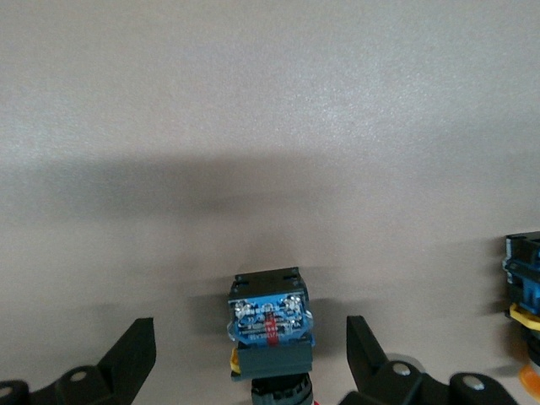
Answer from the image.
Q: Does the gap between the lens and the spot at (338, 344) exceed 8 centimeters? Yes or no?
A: Yes.
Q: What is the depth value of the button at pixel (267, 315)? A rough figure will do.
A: Approximately 14 centimeters.
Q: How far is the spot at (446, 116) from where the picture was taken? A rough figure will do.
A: Approximately 15 centimeters.
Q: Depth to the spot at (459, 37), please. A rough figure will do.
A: Approximately 14 centimeters.
